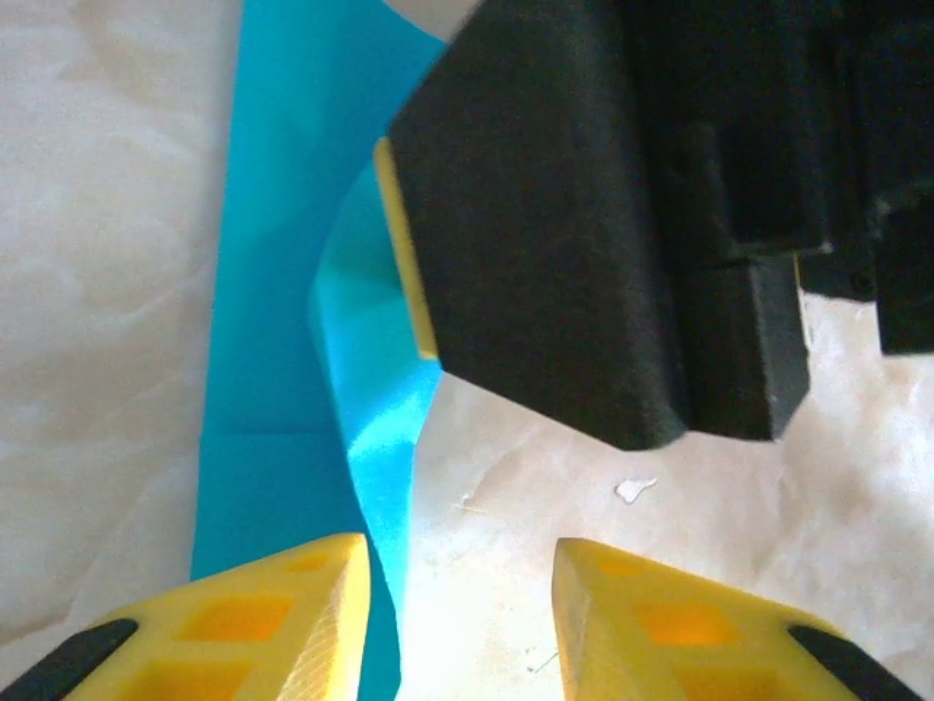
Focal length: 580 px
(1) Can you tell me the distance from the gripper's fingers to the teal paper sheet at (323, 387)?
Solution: 0.049 m
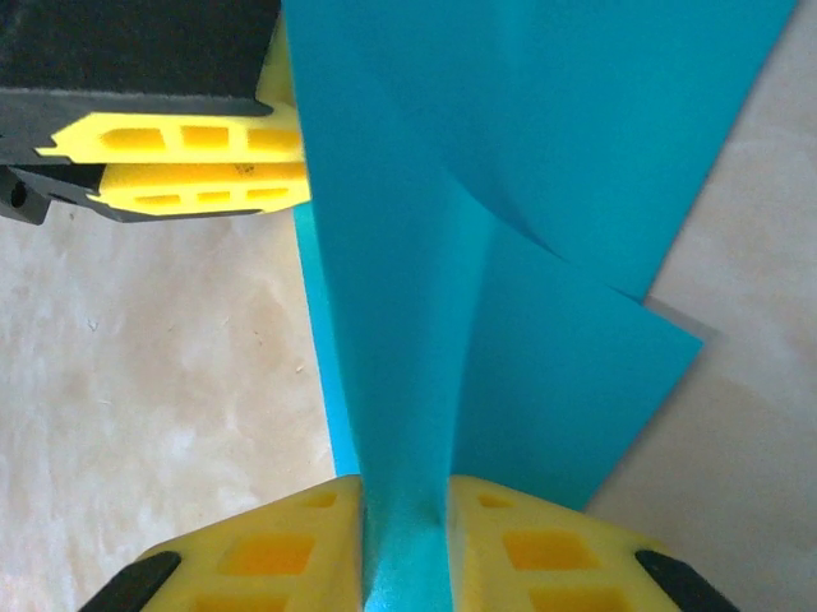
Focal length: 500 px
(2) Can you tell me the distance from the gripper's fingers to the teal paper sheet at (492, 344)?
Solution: 0.033 m
